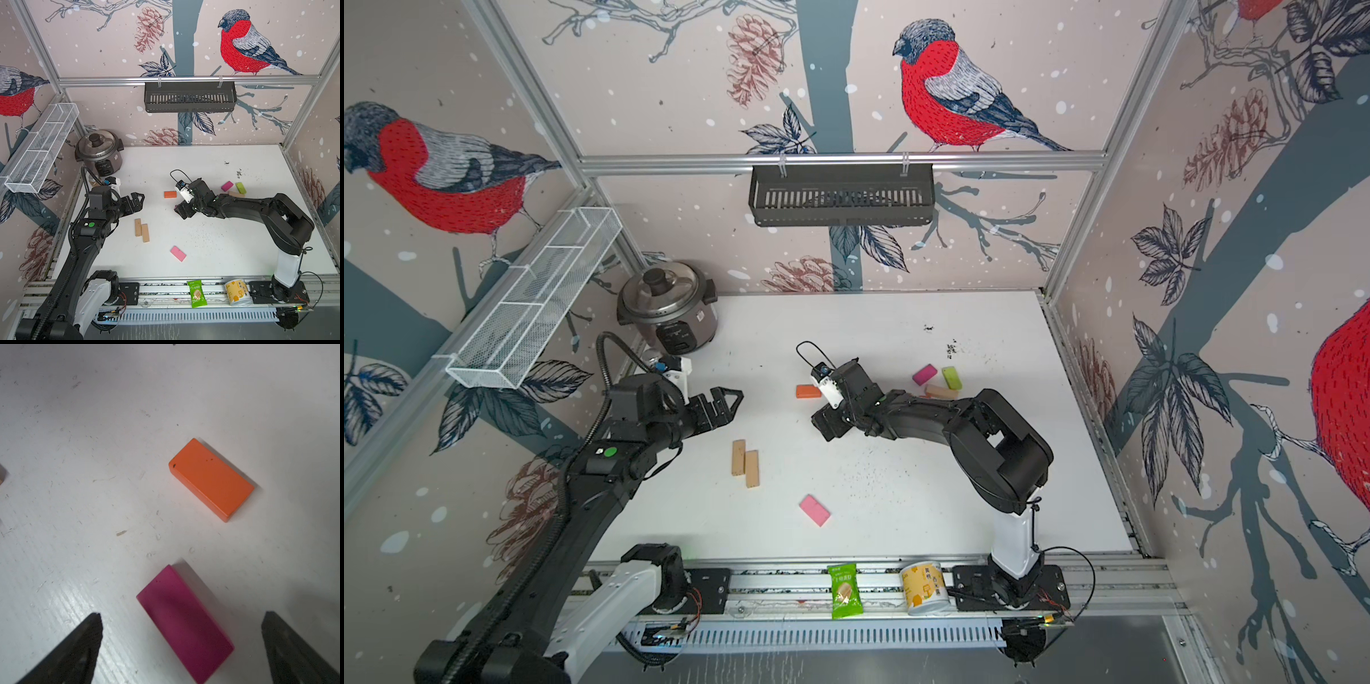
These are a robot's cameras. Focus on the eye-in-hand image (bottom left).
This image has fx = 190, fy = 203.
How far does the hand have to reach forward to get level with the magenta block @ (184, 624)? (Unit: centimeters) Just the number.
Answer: 1.5
